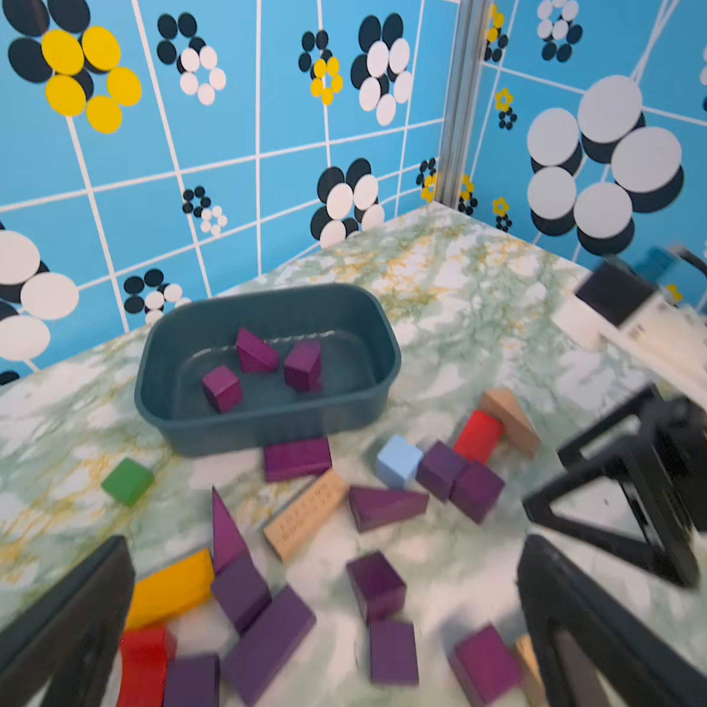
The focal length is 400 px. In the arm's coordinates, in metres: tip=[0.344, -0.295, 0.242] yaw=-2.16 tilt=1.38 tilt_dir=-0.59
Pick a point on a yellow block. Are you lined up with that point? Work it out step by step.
Yellow block: at (169, 587)
Where the gripper would land if lowered straight down: below the image
Error right in the image ≈ -0.113 m
Error up in the image ≈ 0.076 m
Image right, in the arm's axes = (cos(yaw), sin(yaw)) = (cos(-2.16), sin(-2.16)) = (-0.556, -0.831)
Image up, in the arm's axes = (-sin(yaw), cos(yaw)) = (0.831, -0.556)
Move = error right × image right + error up × image up = -0.113 × (-0.556, -0.831) + 0.076 × (0.831, -0.556) = (0.126, 0.052) m
Goal = tip + move = (0.344, -0.295) + (0.126, 0.052) = (0.470, -0.243) m
Distance to move = √(0.126² + 0.052²) = 0.136 m
Lined up (within 0.02 m)? 0.136 ≥ 0.02, so no
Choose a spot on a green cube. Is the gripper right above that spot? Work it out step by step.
Green cube: at (127, 482)
Where the gripper would land if lowered straight down: below the image
Error right in the image ≈ -0.171 m
Error up in the image ≈ 0.153 m
Image right, in the arm's axes = (cos(yaw), sin(yaw)) = (cos(-2.16), sin(-2.16)) = (-0.556, -0.831)
Image up, in the arm's axes = (-sin(yaw), cos(yaw)) = (0.831, -0.556)
Move = error right × image right + error up × image up = -0.171 × (-0.556, -0.831) + 0.153 × (0.831, -0.556) = (0.222, 0.057) m
Goal = tip + move = (0.344, -0.295) + (0.222, 0.057) = (0.566, -0.238) m
Distance to move = √(0.222² + 0.057²) = 0.229 m
Lined up (within 0.02 m)? 0.229 ≥ 0.02, so no
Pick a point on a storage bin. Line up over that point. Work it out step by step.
Storage bin: at (251, 429)
Where the gripper would land if lowered straight down: below the image
Error right in the image ≈ -0.062 m
Error up in the image ≈ 0.183 m
Image right, in the arm's axes = (cos(yaw), sin(yaw)) = (cos(-2.16), sin(-2.16)) = (-0.556, -0.831)
Image up, in the arm's axes = (-sin(yaw), cos(yaw)) = (0.831, -0.556)
Move = error right × image right + error up × image up = -0.062 × (-0.556, -0.831) + 0.183 × (0.831, -0.556) = (0.187, -0.050) m
Goal = tip + move = (0.344, -0.295) + (0.187, -0.050) = (0.531, -0.345) m
Distance to move = √(0.187² + (-0.050)²) = 0.194 m
Lined up already (within 0.02 m)? 0.194 ≥ 0.02, so no
